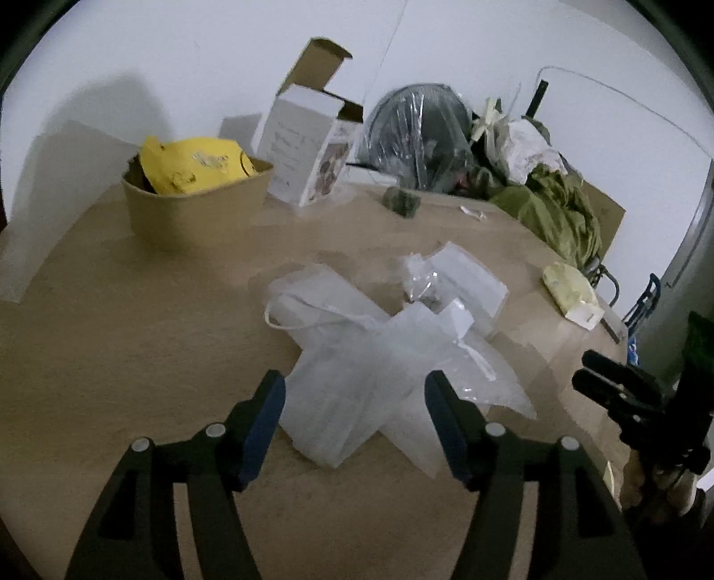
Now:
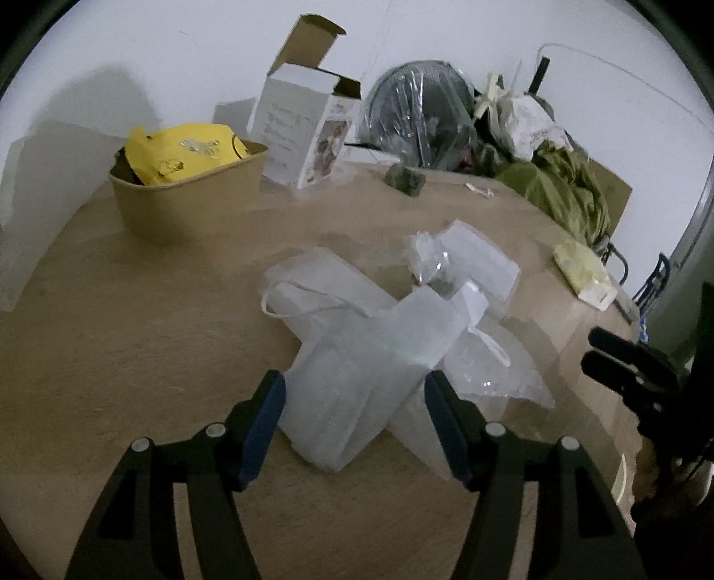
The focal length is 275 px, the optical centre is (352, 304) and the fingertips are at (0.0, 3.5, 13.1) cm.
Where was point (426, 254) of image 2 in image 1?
[417, 274]
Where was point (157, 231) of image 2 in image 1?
[166, 238]
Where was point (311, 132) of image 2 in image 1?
[314, 153]
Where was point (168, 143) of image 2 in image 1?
[181, 155]
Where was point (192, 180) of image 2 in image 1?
[203, 193]
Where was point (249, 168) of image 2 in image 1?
[255, 185]
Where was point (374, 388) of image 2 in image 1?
[370, 393]
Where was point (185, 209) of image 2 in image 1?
[194, 220]
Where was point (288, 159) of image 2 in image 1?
[291, 178]
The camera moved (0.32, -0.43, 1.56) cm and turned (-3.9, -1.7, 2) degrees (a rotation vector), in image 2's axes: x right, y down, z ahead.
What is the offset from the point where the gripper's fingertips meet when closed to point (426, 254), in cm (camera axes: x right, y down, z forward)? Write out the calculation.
Same point in image 1: (417, 274)
Lens distortion: small
With the camera's turn undone = (417, 274) rotated by (3.9, 1.7, -2) degrees = (425, 252)
Shift in y = 252 - 254 = -2 px, too small to triangulate
Depth by eye ~ 16.7 cm
Right of the camera = (x - centre x) * depth / focal length = (426 - 352) * 16.7 / 275 = 4.5 cm
Down from the camera = (y - centre y) * depth / focal length = (254 - 304) * 16.7 / 275 = -3.0 cm
Offset = (right, down, depth) - fingertips = (4.5, -3.0, 16.7) - (0.0, 3.5, 13.1) = (4.5, -6.5, 3.6) cm
Between the fingers? no
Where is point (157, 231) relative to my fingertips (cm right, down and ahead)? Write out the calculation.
Same point in image 1: (166, 238)
Lens distortion: too large to triangulate
Depth by eye ~ 18.0 cm
Right of the camera ~ -16.3 cm
Down from the camera ~ -6.1 cm
Offset = (right, down, depth) - fingertips = (-16.3, -6.1, 18.0) - (0.0, 3.5, 13.1) = (-16.3, -9.6, 4.9) cm
Between the fingers? no
